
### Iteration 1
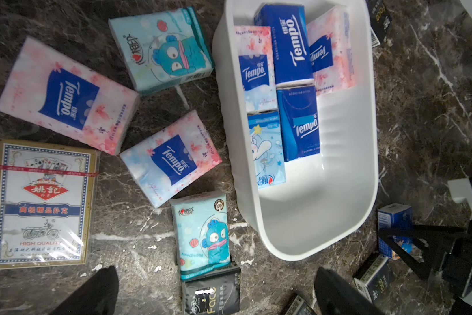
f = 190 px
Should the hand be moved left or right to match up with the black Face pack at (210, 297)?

Left

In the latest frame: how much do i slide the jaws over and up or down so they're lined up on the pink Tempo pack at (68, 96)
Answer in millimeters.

107 millimeters left, 69 millimeters up


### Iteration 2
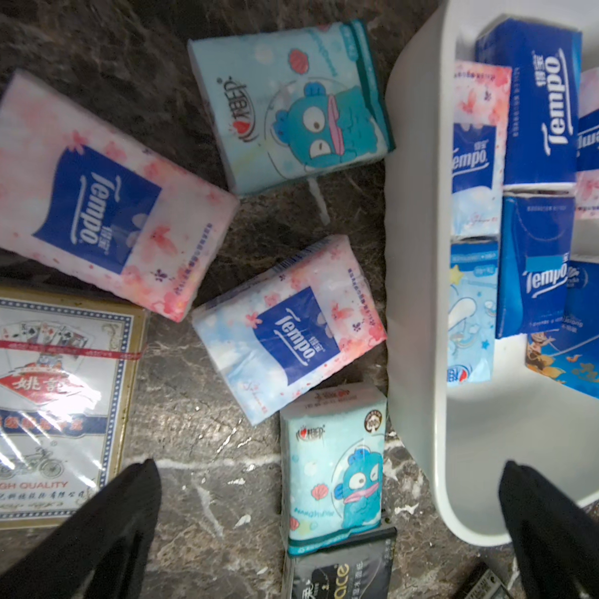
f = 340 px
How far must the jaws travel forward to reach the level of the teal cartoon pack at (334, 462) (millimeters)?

47 millimeters

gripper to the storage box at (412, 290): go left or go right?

Right

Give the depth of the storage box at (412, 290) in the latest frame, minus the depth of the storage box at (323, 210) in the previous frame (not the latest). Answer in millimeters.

-103 millimeters


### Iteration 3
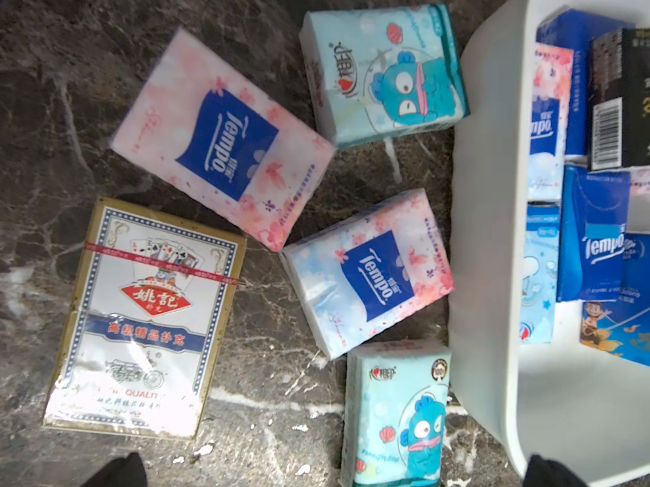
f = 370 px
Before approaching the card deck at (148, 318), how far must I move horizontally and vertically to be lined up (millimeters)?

80 millimeters left, 1 millimeter up


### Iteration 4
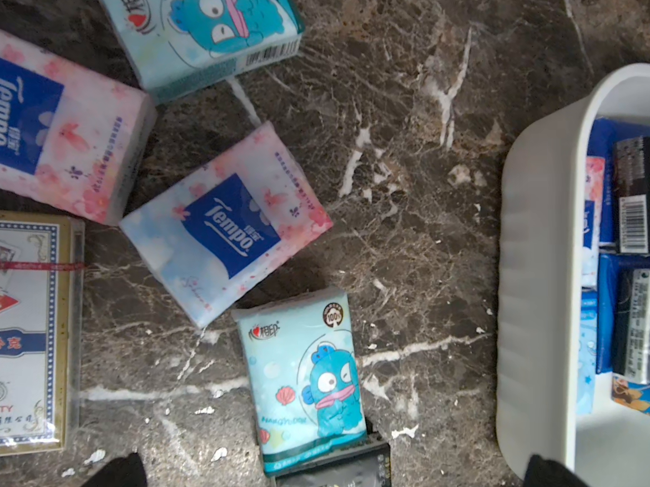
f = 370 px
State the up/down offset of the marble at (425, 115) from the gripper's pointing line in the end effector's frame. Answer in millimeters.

62 millimeters up

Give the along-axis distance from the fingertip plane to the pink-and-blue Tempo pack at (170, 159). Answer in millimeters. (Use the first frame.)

91 millimeters

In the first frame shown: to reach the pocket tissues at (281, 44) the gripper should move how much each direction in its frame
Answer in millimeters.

61 millimeters right, 104 millimeters up, 166 millimeters forward

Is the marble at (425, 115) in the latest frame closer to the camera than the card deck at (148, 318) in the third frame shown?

No

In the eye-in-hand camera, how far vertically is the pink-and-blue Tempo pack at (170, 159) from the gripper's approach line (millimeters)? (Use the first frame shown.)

19 millimeters up

